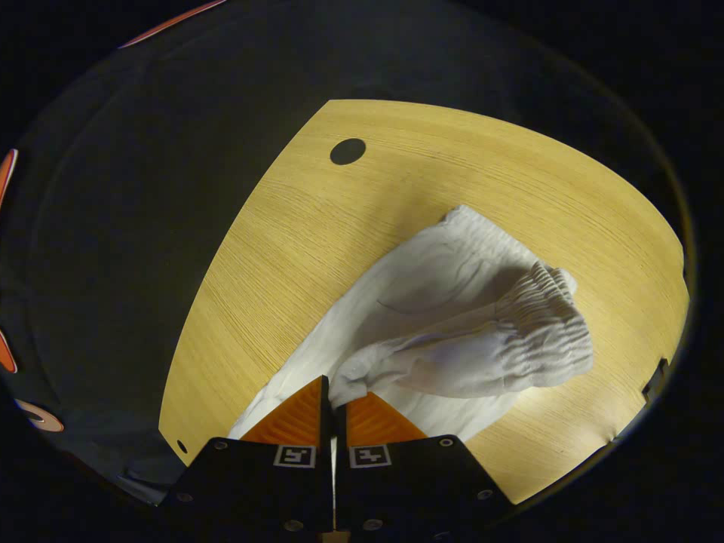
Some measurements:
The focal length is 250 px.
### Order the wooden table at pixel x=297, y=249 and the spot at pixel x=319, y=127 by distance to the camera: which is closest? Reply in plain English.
Comparing the wooden table at pixel x=297, y=249 and the spot at pixel x=319, y=127, the smaller distance from the camera belongs to the wooden table at pixel x=297, y=249.

